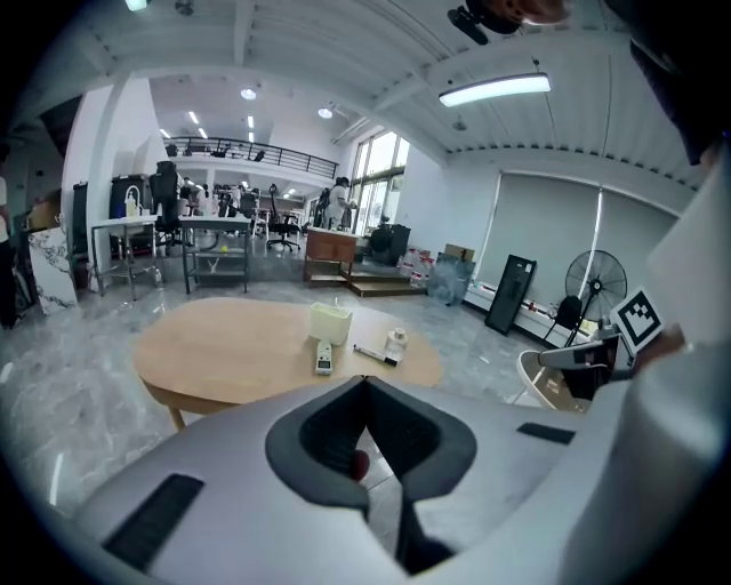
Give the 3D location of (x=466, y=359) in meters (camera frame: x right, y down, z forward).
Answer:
(0.918, 0.590, 1.352)

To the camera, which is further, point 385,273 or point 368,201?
point 368,201

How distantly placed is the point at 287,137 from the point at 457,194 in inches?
266.05

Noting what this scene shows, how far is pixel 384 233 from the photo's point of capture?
3312mm

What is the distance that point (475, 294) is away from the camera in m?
2.776

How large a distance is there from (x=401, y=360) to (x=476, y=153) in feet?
12.817

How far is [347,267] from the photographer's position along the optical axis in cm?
261.5

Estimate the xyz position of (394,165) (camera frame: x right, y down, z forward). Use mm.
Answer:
(973, -3939, 4587)

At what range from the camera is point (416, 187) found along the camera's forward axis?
366.5cm

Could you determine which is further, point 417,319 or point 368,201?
point 368,201

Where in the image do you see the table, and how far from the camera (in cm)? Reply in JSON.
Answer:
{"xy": [230, 344], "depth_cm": 42.3}

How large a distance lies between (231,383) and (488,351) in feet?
6.751

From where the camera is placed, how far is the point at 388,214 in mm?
4928

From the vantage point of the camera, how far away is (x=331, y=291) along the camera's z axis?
7.431ft

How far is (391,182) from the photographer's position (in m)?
4.786

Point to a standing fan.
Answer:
(594, 280)

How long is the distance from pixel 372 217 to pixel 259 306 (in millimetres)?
5509

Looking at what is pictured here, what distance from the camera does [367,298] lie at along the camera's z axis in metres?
2.296

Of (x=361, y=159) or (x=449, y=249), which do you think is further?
(x=361, y=159)
